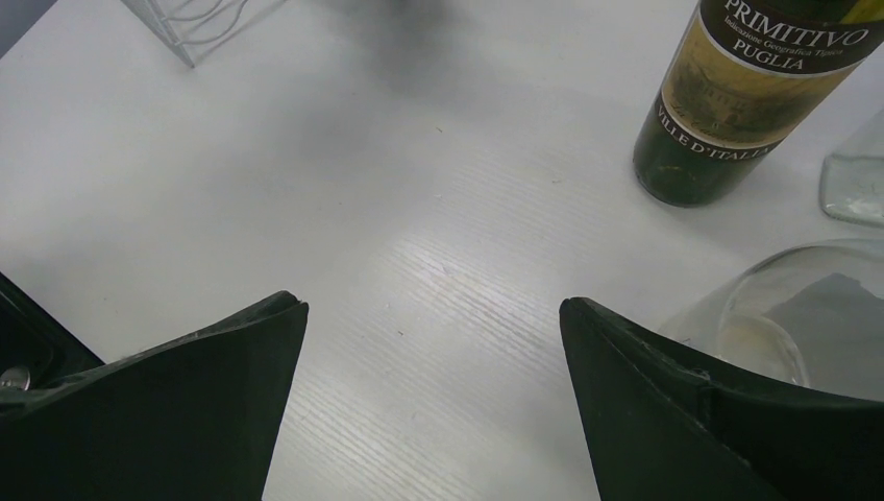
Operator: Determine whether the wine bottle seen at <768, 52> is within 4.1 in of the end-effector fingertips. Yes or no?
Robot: no
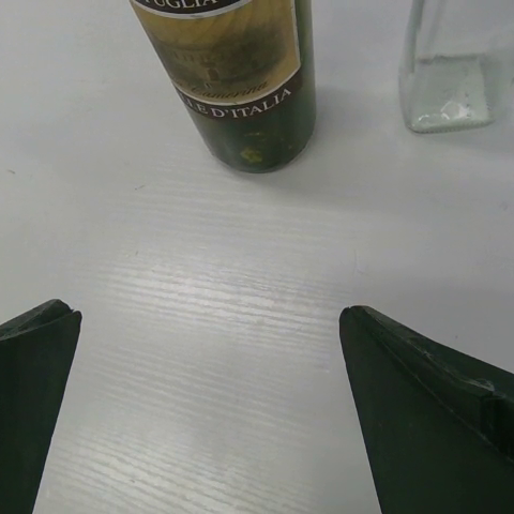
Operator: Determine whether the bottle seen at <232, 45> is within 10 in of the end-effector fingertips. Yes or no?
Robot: yes
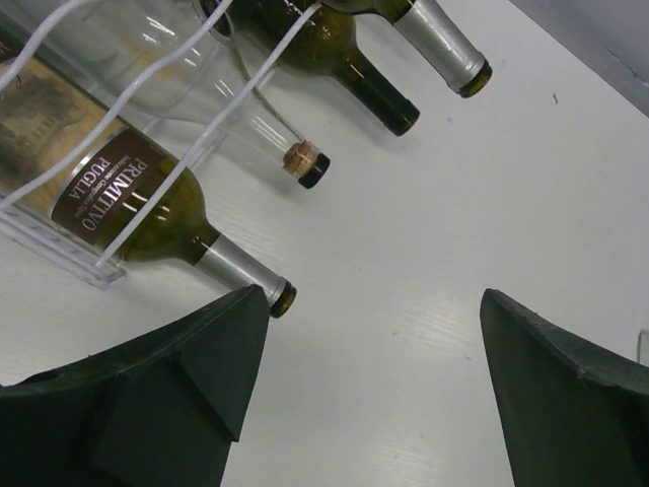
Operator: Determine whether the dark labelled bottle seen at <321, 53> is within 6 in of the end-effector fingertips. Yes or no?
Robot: no
